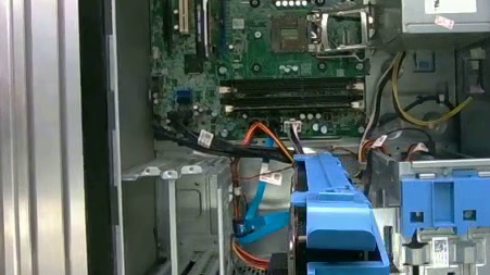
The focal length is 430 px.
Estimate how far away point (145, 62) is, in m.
0.471
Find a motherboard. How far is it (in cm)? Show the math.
Position in the image: (262, 21)
Edges: (151, 33), (369, 33)
Span in the image = 369 - 151 = 218 px
True span: about 24.6 cm
Depth = focal length * true span / span in the image = 430 * 24.6 / 218 = 48.5 cm
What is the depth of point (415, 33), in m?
0.356
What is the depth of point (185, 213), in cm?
50.8
